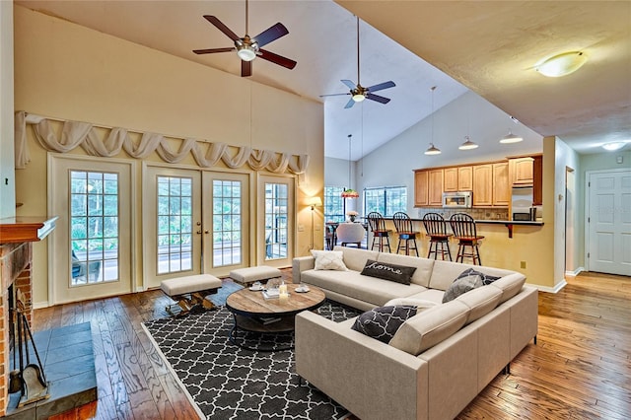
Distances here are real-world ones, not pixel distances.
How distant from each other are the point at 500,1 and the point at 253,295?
128 inches

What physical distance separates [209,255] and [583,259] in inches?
305

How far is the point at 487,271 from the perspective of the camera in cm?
319

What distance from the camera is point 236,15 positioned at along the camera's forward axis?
427 cm

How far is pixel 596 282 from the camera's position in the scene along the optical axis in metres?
5.43

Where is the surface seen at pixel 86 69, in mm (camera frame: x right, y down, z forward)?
(-3339, -2046, 4359)

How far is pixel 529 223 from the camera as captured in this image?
485cm

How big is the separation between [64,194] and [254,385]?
4.01 metres

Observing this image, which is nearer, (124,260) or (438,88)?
(124,260)

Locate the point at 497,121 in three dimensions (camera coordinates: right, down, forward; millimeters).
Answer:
(4696, -2278, 7727)

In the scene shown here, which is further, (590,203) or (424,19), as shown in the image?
(590,203)

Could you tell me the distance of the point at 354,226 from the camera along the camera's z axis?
6.38 m

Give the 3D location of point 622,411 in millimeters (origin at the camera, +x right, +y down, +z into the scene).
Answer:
(2126, 1396, 2072)

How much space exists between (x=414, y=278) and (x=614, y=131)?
396 centimetres

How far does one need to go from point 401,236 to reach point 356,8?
188 inches

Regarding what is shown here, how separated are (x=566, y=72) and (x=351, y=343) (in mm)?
2694

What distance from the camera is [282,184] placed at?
6.73 m

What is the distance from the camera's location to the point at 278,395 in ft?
7.20

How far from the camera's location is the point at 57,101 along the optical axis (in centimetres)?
417

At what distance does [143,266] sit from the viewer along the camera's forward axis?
494 cm

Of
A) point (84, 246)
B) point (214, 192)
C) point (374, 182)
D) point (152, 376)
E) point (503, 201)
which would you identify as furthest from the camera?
point (374, 182)

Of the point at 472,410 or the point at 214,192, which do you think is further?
the point at 214,192

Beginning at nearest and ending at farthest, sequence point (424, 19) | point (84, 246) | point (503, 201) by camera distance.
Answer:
point (424, 19)
point (84, 246)
point (503, 201)
